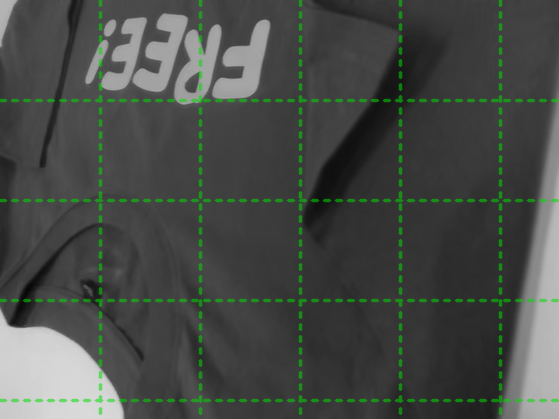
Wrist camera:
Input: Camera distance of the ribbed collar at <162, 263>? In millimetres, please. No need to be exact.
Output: 307 millimetres
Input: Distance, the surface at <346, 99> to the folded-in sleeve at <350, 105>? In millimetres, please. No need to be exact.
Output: 5 millimetres
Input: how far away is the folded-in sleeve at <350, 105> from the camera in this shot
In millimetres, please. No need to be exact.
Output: 243 millimetres
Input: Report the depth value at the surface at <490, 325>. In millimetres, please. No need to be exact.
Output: 196 millimetres
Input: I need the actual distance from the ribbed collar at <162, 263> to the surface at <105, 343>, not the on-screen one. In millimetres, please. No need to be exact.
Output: 63 millimetres
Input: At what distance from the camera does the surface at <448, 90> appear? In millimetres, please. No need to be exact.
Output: 224 millimetres
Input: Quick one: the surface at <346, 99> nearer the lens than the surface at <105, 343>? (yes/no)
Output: Yes
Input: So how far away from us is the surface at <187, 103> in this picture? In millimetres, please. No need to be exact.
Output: 325 millimetres
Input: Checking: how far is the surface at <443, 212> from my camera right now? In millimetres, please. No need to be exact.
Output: 214 millimetres
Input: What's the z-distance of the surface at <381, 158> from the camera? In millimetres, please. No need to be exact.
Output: 236 millimetres
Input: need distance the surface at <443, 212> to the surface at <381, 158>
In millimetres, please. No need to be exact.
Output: 39 millimetres
